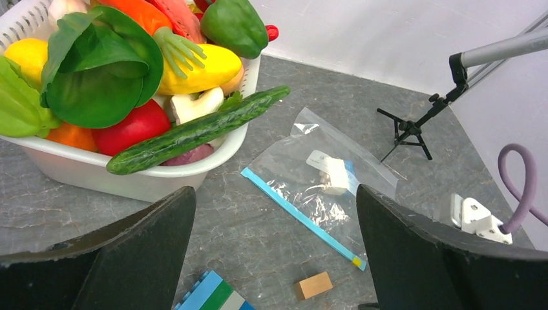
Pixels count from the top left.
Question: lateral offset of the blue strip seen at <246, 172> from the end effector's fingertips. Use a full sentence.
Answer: Lining my fingers up with the blue strip seen at <246, 172> takes a sideways move of 2.1 inches to the left.

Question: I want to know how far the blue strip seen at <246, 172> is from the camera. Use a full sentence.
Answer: The depth at the blue strip seen at <246, 172> is 19.3 inches.

